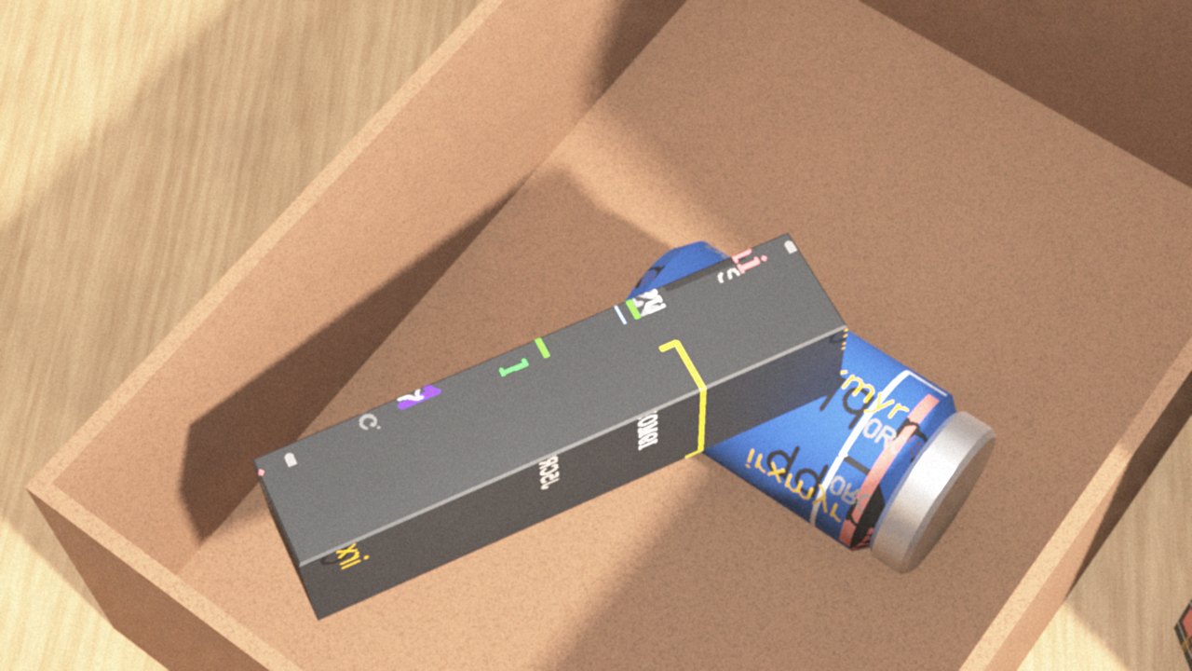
Query: How far from the camera would you say the box at (551, 424) is?
A) 300.4 cm
B) 65.6 cm
C) 30.7 cm
D) 140.4 cm
Result: B)
Query: What distance separates the surface at (283, 563) from the camera?
A) 112.6 cm
B) 75.2 cm
Result: B)
Query: What's the range from the camera to the surface at (710, 485)?
A) 76.3 cm
B) 51.0 cm
Result: A)
Query: Q: distance between the box at (551, 424) and the surface at (283, 563)?
A) 29.0 cm
B) 14.6 cm
Result: B)
